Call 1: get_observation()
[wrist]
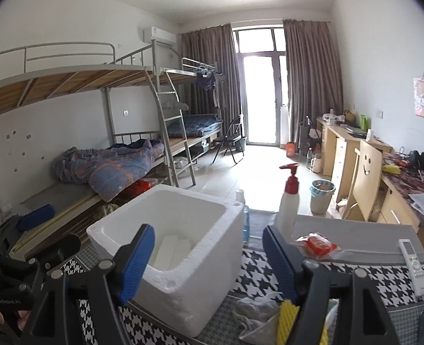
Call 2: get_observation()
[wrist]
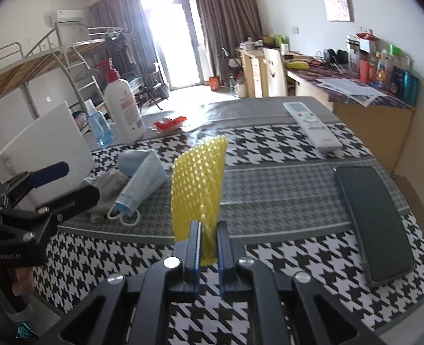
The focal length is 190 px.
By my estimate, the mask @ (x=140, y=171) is 229 millimetres from the camera.
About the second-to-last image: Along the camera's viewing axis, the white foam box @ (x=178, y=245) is 322 millimetres out.
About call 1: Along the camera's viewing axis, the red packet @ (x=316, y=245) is 335 millimetres out.
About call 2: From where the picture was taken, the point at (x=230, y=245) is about 95 millimetres away.
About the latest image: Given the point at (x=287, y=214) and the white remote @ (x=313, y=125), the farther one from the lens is the white remote @ (x=313, y=125).
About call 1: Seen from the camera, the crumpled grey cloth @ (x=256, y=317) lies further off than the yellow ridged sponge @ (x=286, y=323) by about 36 millimetres.
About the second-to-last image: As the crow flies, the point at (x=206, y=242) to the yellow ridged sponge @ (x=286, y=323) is 175 millimetres.
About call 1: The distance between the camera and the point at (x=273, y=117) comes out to 3620 millimetres.
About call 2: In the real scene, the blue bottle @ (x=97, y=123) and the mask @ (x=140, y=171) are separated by 281 millimetres, point to point.
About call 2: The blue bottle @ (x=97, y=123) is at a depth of 391 millimetres.
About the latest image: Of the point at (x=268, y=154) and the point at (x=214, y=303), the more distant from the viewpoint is the point at (x=268, y=154).
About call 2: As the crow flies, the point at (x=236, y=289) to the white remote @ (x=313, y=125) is 305 millimetres.
